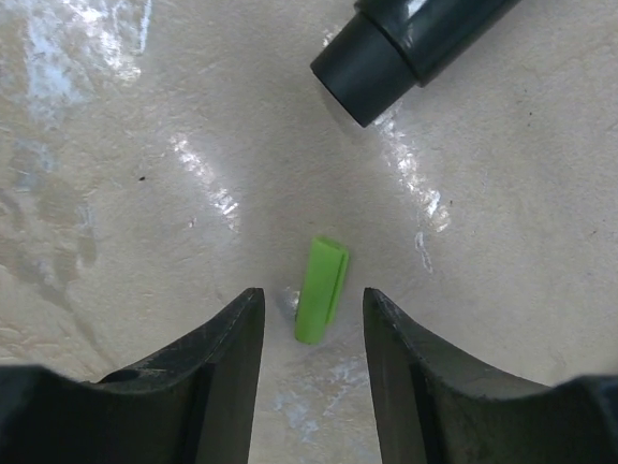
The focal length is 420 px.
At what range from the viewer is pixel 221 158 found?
5.86 inches

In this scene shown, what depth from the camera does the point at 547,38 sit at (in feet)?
0.444

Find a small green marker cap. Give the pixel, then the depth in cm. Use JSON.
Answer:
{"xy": [322, 288], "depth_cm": 15.5}

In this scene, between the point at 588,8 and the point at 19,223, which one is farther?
the point at 19,223

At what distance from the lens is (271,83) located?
141mm

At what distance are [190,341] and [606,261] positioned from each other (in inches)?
6.19

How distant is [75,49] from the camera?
138 mm

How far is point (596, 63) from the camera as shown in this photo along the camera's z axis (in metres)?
0.138

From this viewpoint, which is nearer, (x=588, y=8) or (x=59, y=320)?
(x=588, y=8)

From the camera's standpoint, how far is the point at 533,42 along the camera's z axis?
13.6cm

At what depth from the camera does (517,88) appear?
14.0cm

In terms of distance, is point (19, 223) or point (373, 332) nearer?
point (373, 332)

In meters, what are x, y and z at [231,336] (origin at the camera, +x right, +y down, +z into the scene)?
(-0.017, 0.023, 0.094)

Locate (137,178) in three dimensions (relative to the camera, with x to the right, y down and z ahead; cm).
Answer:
(-6.1, -1.9, 15.1)

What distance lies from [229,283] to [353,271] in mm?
48

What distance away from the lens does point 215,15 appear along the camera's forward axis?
0.441 feet

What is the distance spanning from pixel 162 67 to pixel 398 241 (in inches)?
3.98

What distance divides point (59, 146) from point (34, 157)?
0.033ft
